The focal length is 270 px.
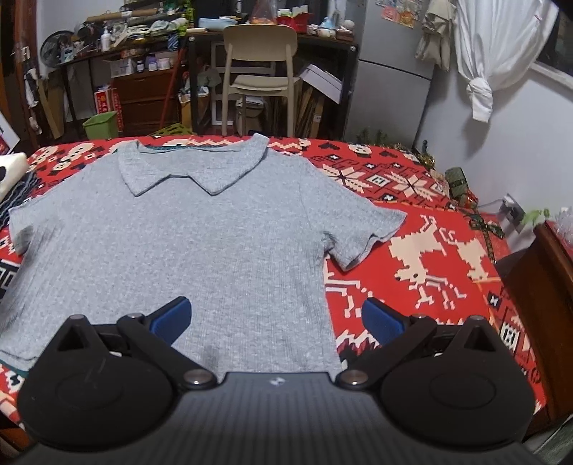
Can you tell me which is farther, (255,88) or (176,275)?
(255,88)

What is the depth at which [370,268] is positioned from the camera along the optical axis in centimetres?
27.3

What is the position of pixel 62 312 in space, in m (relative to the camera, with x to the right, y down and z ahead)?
(-0.212, 0.077, 0.192)

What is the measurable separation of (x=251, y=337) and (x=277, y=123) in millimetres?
1589

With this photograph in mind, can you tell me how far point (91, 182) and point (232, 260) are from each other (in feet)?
0.96

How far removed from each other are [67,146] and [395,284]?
724 mm

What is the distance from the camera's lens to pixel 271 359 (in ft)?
0.63

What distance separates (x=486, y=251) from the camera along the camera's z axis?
0.70 m

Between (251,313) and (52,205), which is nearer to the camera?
(251,313)

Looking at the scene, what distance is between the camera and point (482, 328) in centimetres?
6.8

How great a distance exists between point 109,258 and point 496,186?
4.605 ft

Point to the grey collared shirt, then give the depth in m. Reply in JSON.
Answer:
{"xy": [186, 235], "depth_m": 0.285}

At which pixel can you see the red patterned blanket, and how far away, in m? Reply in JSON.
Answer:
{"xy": [423, 250], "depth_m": 0.293}

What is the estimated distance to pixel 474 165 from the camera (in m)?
1.06

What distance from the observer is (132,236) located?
0.906 ft

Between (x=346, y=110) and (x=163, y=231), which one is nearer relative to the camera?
(x=163, y=231)

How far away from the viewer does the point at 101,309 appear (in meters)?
0.20

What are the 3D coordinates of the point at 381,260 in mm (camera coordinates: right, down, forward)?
(118, 29, 281)

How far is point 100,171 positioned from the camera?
1.237 feet
